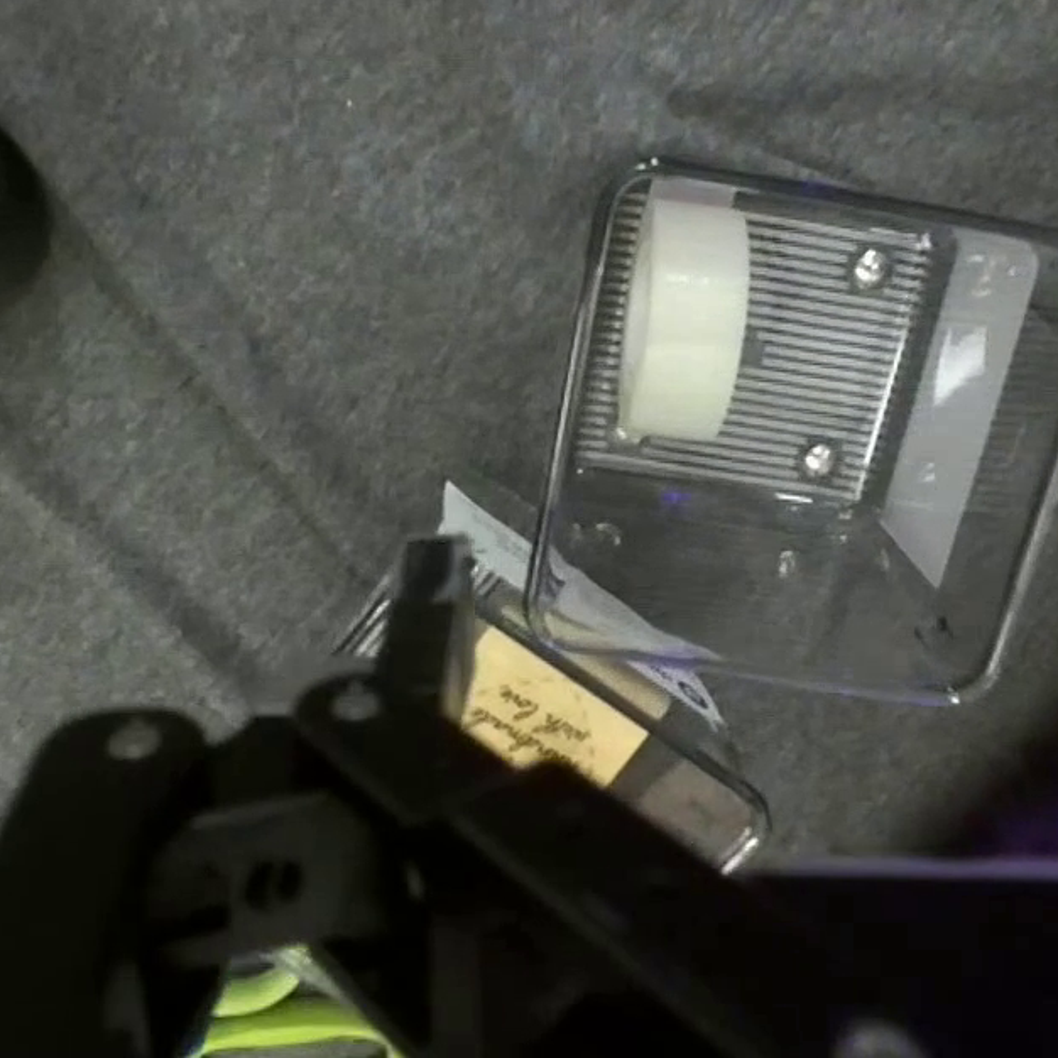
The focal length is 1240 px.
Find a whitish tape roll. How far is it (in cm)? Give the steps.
Position in the image: (685, 333)
Edge pixels: (673, 436), (698, 205)
Apparent span = sqrt((698 - 673)^2 + (436 - 205)^2) = 232 px
True span: about 5.0 cm
Distance = focal length * true span / apparent span = 1240 * 5.0 / 232 = 26.7 cm
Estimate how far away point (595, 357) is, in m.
0.293
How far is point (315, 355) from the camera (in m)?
0.309
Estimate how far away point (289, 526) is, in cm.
32.7
